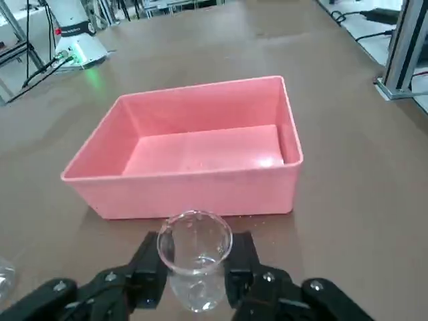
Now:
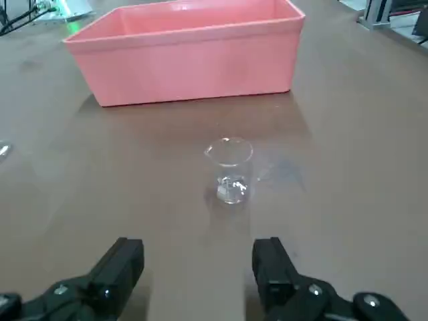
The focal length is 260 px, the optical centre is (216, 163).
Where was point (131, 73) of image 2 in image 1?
[129, 199]
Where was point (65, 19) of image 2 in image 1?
[82, 66]
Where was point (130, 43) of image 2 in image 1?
[125, 181]
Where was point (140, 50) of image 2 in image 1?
[135, 185]
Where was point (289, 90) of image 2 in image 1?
[292, 211]
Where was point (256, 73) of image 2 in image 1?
[255, 201]
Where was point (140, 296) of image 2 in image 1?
out of view
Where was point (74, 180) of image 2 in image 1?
out of view
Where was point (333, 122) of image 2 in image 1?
[334, 272]
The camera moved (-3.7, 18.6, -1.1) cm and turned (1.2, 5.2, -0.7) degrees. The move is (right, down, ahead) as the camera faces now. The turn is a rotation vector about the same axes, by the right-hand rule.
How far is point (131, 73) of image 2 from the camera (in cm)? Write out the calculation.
Match in image 1: (129, 199)
Lens distortion: small
Without the rotation = (129, 199) rotated by (-1.2, -5.2, 0.7) degrees = (101, 205)
Shift in y = 205 − 73 = 132 px
Pixels from centre = 205 − 163 = 42 px
Depth = (focal length × move down − pixels from centre × move ahead) / shift = (260 × 18.6 − 42 × (-1.1)) / 132 = (4836 − (-46.2)) / 132 = 4882.2 / 132 = 37.0 cm
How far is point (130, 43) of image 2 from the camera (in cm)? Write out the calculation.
Match in image 1: (125, 181)
Lens distortion: small
Without the rotation = (125, 181) rotated by (-1.2, -5.2, 0.7) degrees = (97, 186)
Shift in y = 186 − 43 = 143 px
Pixels from centre = 186 − 163 = 23 px
Depth = (focal length × move down − pixels from centre × move ahead) / shift = (260 × 18.6 − 23 × (-1.1)) / 143 = (4836 − (-25.3)) / 143 = 4861.3 / 143 = 34.0 cm
